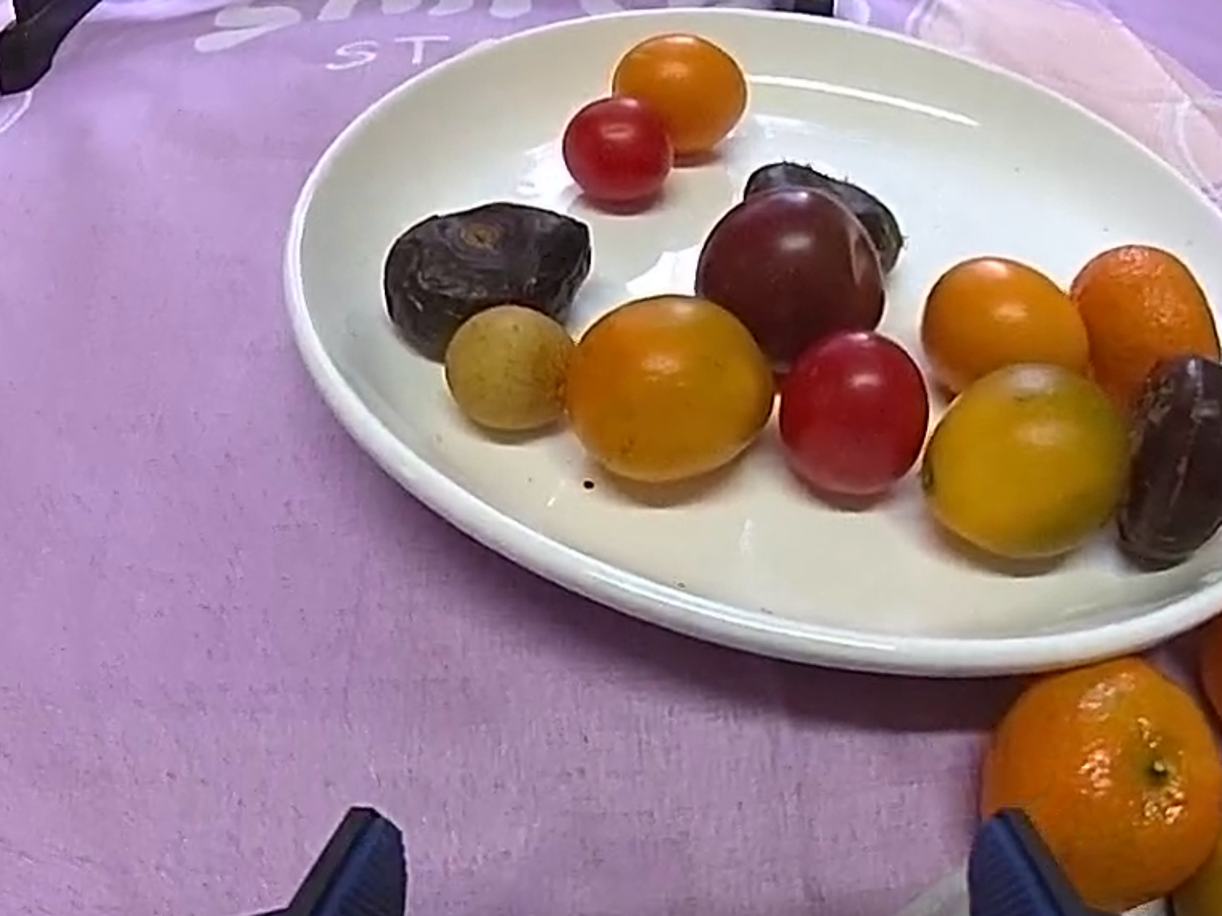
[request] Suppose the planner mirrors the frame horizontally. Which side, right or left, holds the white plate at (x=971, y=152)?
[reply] Left
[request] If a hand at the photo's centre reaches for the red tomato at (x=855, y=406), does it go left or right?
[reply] Right
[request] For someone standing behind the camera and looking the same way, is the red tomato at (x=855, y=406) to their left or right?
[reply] Right
